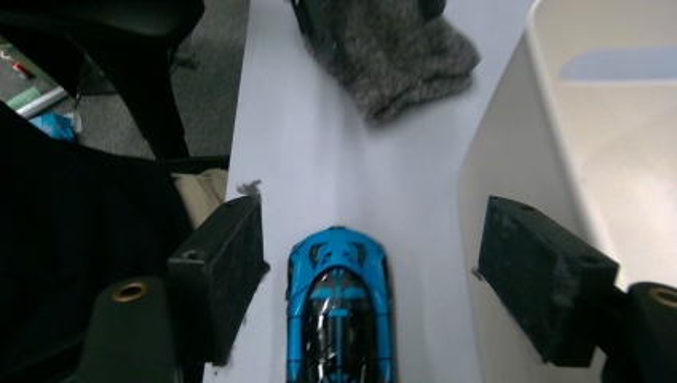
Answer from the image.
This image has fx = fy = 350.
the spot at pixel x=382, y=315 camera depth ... 21.2 centimetres
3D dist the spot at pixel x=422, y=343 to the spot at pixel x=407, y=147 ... 15.4 centimetres
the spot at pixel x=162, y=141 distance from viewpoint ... 52.5 centimetres
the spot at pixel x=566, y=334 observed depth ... 7.3 centimetres
